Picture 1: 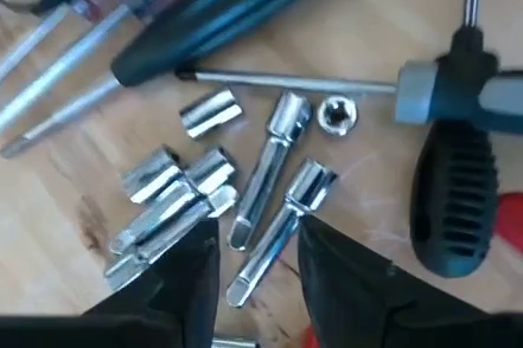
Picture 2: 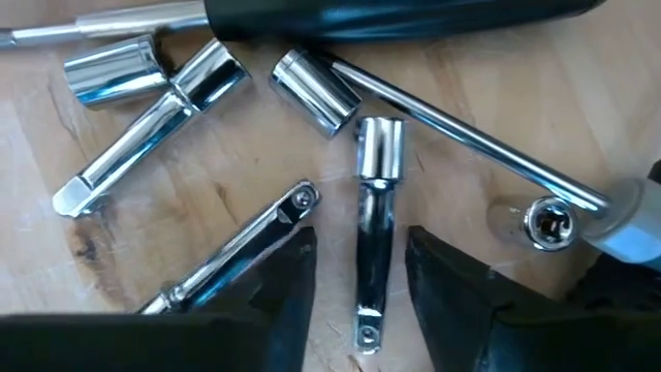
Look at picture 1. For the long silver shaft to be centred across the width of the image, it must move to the right.
